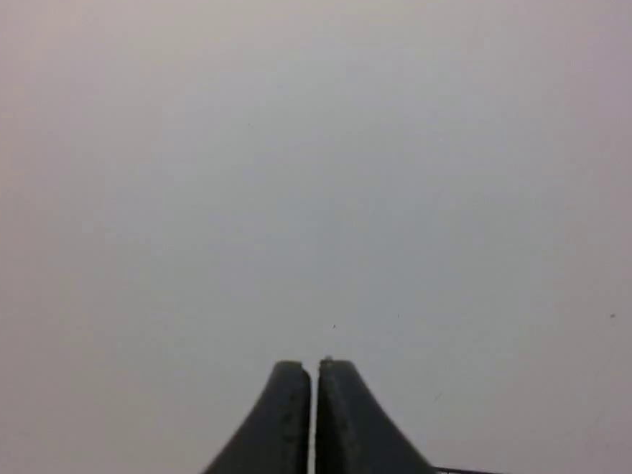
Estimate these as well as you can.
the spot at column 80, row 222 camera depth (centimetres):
54
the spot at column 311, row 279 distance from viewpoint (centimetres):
56
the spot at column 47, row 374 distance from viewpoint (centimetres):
55
